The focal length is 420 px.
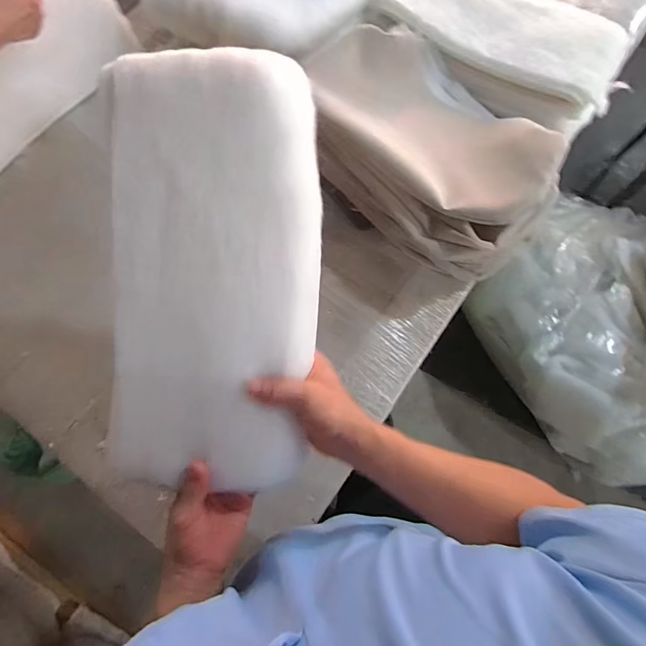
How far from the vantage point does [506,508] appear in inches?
15.65

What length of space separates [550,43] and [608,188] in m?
1.09

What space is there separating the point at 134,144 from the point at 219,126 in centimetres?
8.8

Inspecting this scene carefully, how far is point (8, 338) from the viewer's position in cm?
74.1

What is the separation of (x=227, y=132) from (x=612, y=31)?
0.80 metres

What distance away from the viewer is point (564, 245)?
1163mm

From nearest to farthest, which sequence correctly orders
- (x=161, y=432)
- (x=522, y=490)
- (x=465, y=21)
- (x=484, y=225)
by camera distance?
(x=522, y=490) < (x=161, y=432) < (x=484, y=225) < (x=465, y=21)

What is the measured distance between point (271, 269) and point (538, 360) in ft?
3.18

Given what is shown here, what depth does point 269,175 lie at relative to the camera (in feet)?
1.35

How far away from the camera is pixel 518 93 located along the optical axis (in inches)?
30.74

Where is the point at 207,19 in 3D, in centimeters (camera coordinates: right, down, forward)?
(-21.6, -56.6, 78.8)

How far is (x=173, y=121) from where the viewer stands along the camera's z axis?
1.349ft

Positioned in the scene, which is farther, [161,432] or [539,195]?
[539,195]

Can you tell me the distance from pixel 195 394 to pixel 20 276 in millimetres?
538

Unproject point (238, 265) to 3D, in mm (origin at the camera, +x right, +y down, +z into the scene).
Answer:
(-84, -57, 420)

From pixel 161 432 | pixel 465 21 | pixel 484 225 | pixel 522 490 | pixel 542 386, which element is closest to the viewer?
pixel 522 490

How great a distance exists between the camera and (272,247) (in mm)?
422

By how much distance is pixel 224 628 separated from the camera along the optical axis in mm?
304

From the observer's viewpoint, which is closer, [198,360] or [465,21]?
[198,360]

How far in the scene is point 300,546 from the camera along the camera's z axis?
1.355ft

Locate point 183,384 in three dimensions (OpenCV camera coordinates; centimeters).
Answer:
(-14.3, 6.3, 43.4)

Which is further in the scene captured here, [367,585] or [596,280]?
[596,280]

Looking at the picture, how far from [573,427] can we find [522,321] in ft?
1.05
